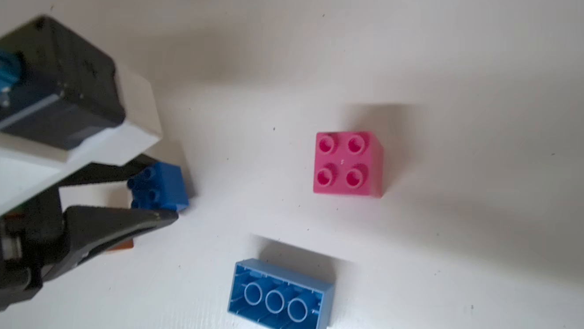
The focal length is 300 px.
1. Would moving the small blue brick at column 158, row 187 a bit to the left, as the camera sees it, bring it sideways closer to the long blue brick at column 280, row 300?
no
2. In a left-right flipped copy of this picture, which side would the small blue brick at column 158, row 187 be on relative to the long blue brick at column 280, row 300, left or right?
right
